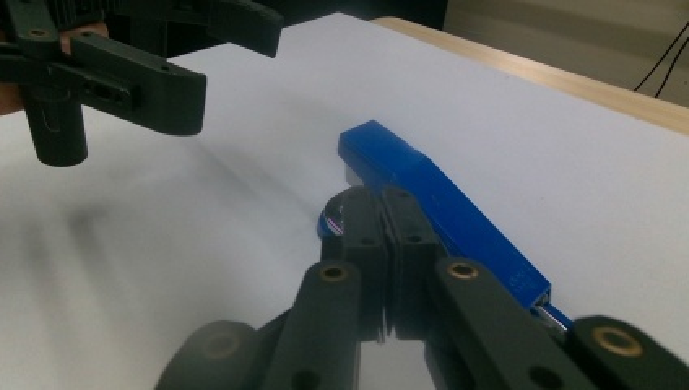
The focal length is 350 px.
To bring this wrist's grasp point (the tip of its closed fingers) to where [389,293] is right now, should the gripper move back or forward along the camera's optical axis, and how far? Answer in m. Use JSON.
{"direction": "back", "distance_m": 0.039}

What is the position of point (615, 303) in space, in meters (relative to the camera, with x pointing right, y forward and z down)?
(0.127, 0.164, 0.051)

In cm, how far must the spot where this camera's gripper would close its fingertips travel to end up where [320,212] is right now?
10.6

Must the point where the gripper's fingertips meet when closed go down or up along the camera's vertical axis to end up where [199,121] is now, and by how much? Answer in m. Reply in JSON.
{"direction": "up", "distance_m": 0.032}

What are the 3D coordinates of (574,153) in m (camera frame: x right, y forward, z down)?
(0.164, 0.250, -0.029)

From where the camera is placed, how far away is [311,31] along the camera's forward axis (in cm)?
46.6

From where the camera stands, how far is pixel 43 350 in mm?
157

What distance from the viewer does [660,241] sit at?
7.47 inches

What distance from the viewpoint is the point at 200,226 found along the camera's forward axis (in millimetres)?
210

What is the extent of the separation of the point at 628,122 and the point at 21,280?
1.363 feet

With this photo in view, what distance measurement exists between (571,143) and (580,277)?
4.91 inches

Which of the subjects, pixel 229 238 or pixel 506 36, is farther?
pixel 506 36

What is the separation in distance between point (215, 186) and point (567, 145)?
0.253m

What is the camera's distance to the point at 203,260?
19.1 centimetres

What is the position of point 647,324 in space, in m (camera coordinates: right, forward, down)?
(0.135, 0.156, 0.058)

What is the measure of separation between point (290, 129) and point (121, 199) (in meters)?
0.130

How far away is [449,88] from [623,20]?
1.184 meters

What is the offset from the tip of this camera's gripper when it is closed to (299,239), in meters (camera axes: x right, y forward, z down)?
(-0.034, 0.088, 0.019)

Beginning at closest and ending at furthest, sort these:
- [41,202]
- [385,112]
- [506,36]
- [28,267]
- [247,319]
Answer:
[247,319] < [28,267] < [41,202] < [385,112] < [506,36]

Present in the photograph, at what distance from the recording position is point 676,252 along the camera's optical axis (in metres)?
0.184

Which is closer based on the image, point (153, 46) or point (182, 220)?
point (153, 46)

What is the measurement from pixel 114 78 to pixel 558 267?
0.683ft

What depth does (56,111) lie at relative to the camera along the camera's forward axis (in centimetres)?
16.9

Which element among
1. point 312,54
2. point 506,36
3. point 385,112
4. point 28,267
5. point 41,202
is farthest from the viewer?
point 506,36

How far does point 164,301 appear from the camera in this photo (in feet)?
0.568

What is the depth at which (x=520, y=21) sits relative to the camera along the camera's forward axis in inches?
51.81

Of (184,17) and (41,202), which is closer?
(184,17)
